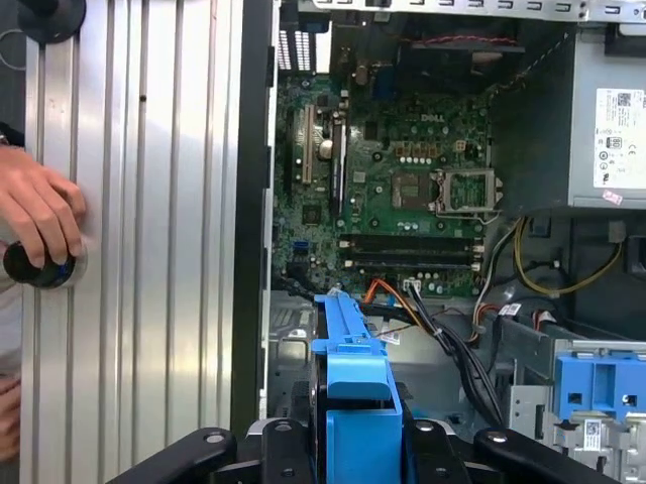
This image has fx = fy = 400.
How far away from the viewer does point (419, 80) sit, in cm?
Roughly 37.5 cm.
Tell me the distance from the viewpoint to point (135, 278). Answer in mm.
475 mm, roughly.
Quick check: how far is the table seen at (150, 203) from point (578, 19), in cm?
44.9 cm or so.
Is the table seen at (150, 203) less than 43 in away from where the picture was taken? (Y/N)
Y
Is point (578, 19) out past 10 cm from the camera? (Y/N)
Y
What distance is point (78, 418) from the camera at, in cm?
Its depth is about 47.3 cm.
